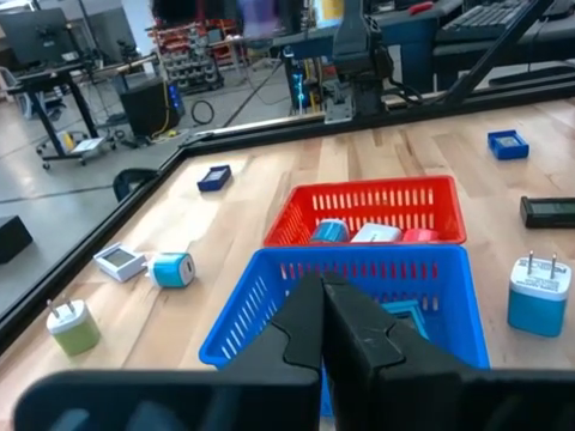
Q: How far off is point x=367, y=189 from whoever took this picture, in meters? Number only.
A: 0.380
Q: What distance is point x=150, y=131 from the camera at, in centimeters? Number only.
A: 423.4
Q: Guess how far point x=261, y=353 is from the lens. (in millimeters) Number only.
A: 61
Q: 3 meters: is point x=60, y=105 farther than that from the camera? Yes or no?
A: yes
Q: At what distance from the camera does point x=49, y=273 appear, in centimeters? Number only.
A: 42.8
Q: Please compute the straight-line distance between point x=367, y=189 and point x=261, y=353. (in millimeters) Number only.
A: 333
